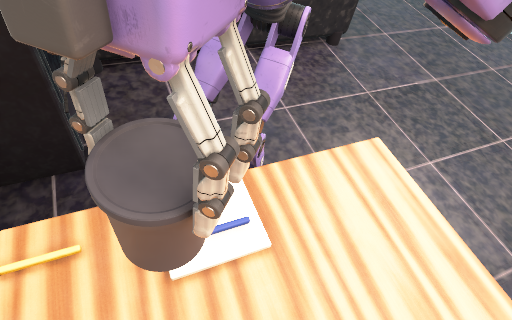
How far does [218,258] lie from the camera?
0.486 meters

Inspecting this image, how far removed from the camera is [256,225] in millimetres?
529

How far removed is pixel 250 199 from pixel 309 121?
1341mm

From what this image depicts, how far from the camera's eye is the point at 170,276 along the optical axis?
461 millimetres

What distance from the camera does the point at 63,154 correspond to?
131.9 cm

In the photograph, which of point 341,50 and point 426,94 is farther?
point 341,50

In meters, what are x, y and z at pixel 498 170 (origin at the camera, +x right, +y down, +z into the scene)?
(1.345, 0.058, 1.792)

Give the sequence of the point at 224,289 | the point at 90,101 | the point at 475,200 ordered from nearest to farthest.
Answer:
1. the point at 90,101
2. the point at 224,289
3. the point at 475,200

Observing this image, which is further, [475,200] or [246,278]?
[475,200]

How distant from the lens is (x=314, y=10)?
209.6cm

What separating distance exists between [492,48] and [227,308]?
3.226m

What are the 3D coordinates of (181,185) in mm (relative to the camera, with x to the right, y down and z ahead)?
(-53, 18, 228)

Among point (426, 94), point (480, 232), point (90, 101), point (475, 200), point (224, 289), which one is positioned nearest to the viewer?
point (90, 101)

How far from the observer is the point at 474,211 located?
1.588m

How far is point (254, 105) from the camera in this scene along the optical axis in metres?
0.201

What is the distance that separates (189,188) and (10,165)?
54.19 inches

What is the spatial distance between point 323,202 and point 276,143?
1113 millimetres

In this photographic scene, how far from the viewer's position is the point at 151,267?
0.930 ft

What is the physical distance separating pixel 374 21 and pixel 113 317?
291.6 centimetres

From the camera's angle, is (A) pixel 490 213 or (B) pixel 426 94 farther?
(B) pixel 426 94

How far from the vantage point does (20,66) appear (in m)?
0.993

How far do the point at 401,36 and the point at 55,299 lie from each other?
113.06 inches

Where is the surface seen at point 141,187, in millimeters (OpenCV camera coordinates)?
(-79, 19, 222)
